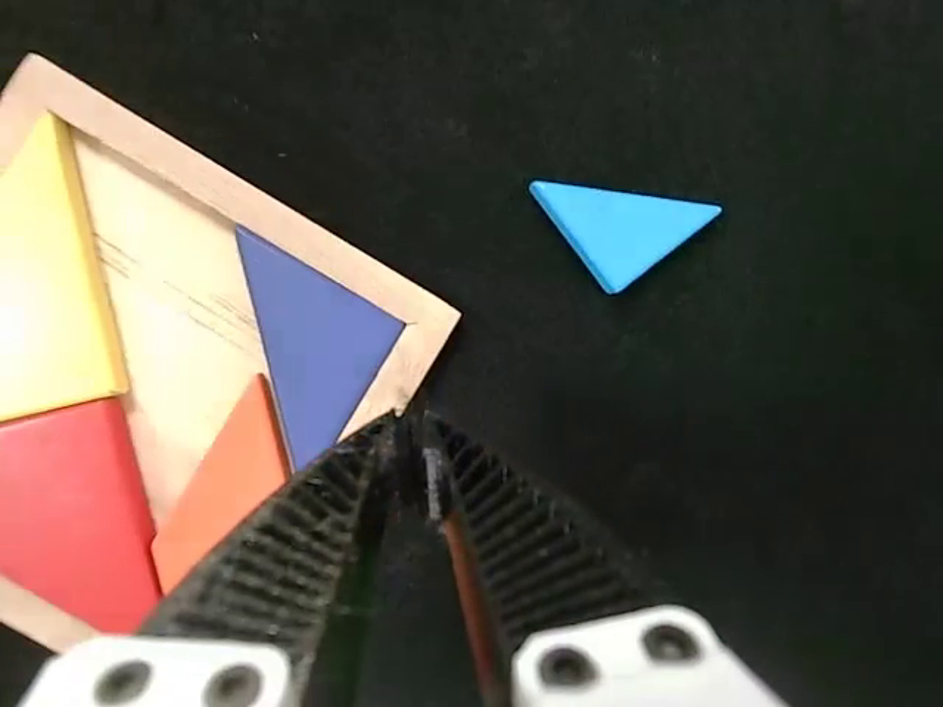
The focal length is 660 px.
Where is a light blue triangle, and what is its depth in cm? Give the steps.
Pixel: (626, 230)
Edge pixels: (612, 294), (626, 192)
Apparent size = √((626 − 612)² + (294 − 192)²) = 103 px
Real size ≈ 2.5 cm
Distance from the camera = focal length × real size ÷ apparent size = 660 × 2.5 ÷ 103 = 16.0 cm
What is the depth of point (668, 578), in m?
0.17
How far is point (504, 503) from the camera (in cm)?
10.4
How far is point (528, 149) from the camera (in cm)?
16.6
